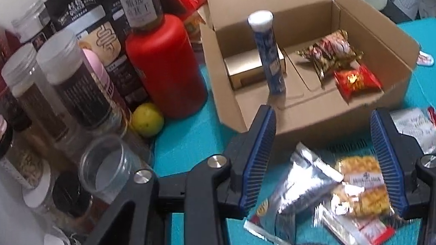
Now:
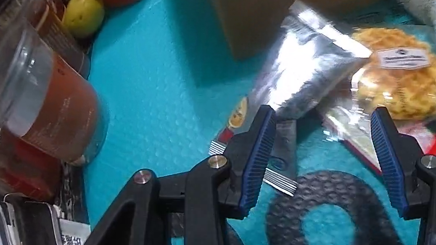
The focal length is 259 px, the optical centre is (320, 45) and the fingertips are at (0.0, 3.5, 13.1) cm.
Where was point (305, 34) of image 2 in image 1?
[304, 165]
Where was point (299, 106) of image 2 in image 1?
[296, 207]
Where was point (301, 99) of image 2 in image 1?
[298, 203]
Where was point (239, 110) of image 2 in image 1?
[263, 206]
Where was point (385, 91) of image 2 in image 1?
[350, 200]
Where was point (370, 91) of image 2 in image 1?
[341, 200]
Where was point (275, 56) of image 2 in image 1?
[285, 178]
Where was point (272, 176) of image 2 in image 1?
[279, 241]
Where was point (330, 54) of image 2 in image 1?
[318, 178]
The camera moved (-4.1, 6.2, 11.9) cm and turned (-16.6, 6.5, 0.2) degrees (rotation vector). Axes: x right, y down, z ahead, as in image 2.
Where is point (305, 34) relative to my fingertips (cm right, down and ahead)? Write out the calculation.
Match in image 1: (304, 165)
Lens distortion: too large to triangulate
Estimated depth: about 17.7 cm
Right of the camera = (x - centre x) * depth / focal length = (305 - 320) * 17.7 / 259 = -1.0 cm
Down from the camera = (y - centre y) * depth / focal length = (34 - 45) * 17.7 / 259 = -0.8 cm
From the fingertips = (right, down, depth) - fingertips = (-1.0, -0.8, 17.7) - (0.0, 3.5, 13.1) = (-1.0, -4.3, 4.6) cm
If I closed now, would that point be between the fingertips? no
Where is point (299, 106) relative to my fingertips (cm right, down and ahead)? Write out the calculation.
Match in image 1: (296, 207)
Lens distortion: too large to triangulate
Estimated depth: about 15.0 cm
Right of the camera = (x - centre x) * depth / focal length = (299 - 320) * 15.0 / 259 = -1.2 cm
Down from the camera = (y - centre y) * depth / focal length = (106 - 45) * 15.0 / 259 = 3.5 cm
From the fingertips = (right, down, depth) - fingertips = (-1.2, 3.5, 15.0) - (0.0, 3.5, 13.1) = (-1.2, 0.0, 1.9) cm
If I closed now, would that point be between the fingertips? no
